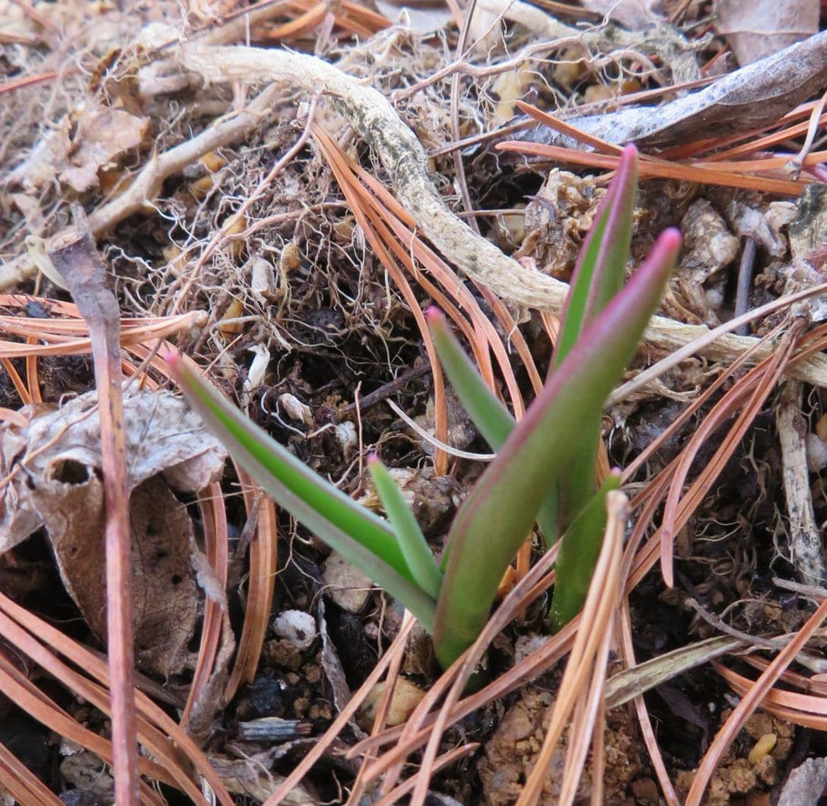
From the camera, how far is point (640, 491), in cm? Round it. Roughly 14 cm.
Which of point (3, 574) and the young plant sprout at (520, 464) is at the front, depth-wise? The young plant sprout at (520, 464) is the nearer one.
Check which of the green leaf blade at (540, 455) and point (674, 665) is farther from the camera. Looks like point (674, 665).
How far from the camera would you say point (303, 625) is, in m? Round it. 0.14 m or so.
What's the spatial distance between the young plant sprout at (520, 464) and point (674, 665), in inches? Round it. About 2 in, straight-line.
